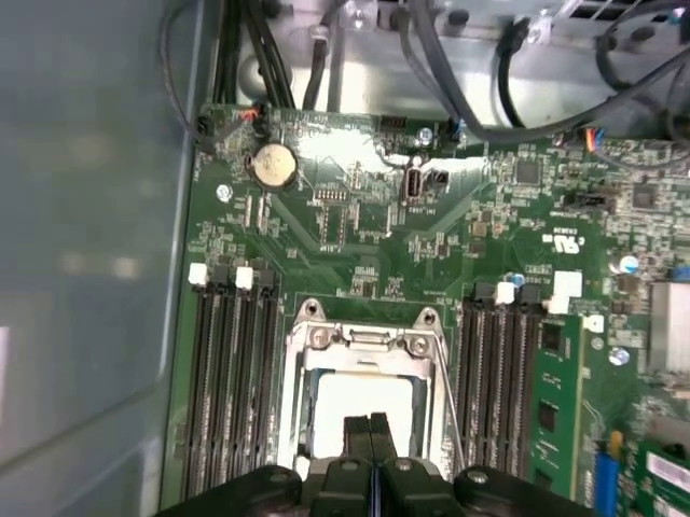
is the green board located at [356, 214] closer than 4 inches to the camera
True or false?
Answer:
false
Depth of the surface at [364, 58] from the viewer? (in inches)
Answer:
8.9
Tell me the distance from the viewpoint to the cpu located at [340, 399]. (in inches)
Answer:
7.6
